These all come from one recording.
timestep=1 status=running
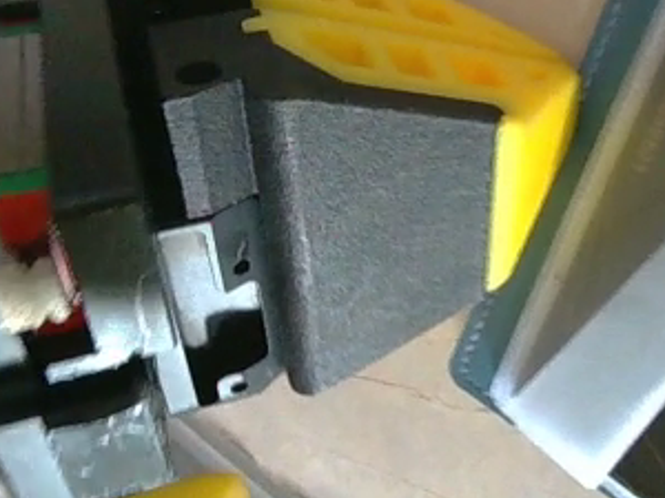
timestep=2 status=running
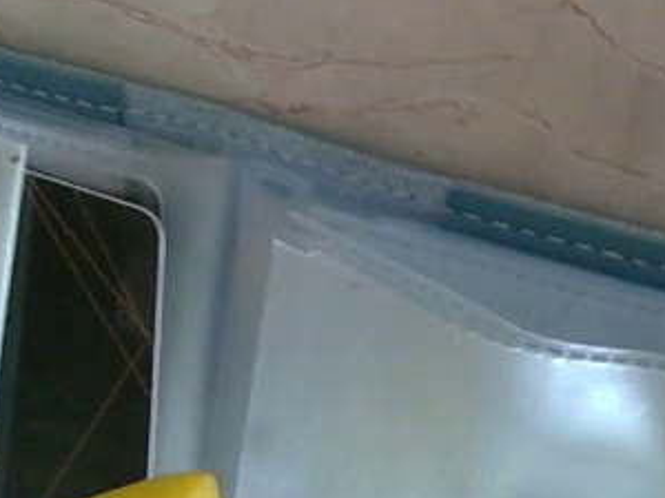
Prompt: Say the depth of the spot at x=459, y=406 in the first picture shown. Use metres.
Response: 0.20

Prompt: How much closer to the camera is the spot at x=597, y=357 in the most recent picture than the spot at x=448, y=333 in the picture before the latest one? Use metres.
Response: 0.10

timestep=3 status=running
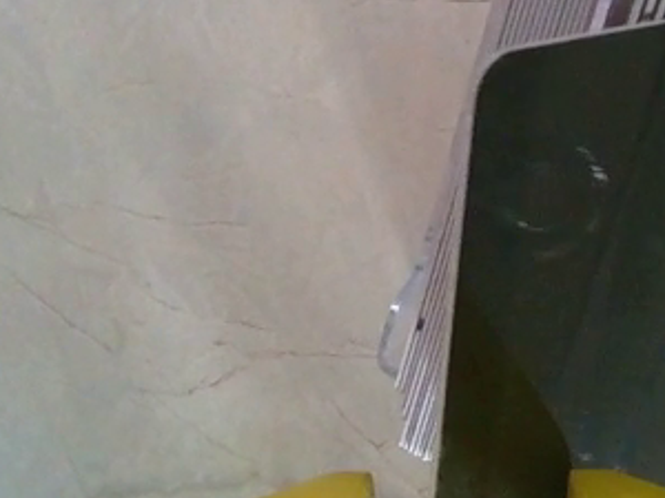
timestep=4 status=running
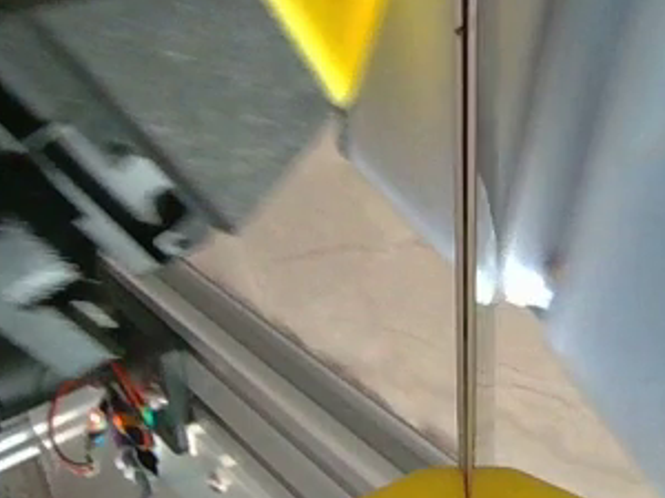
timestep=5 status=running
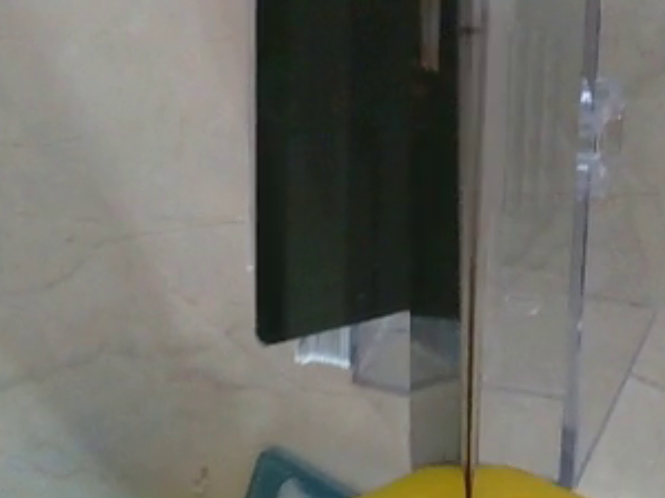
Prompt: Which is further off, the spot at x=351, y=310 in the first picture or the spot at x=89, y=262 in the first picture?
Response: spot at x=351, y=310 in the first picture

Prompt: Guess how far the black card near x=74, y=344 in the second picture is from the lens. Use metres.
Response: 0.12

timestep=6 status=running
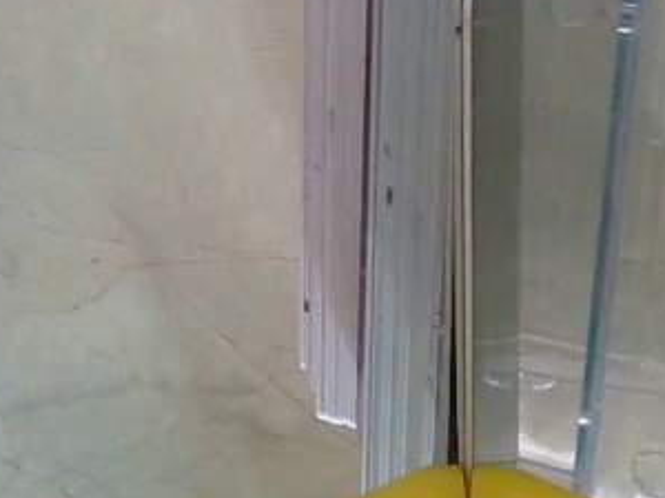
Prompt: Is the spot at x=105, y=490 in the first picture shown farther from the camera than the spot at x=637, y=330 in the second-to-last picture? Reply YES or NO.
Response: NO

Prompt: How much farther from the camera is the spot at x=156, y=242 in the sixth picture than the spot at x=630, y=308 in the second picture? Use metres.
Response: 0.16

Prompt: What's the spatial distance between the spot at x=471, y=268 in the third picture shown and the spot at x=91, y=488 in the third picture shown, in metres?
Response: 0.22

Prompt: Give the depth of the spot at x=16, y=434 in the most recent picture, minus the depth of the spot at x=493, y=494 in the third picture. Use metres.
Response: 0.21

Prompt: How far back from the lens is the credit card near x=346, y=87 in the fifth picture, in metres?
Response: 0.15

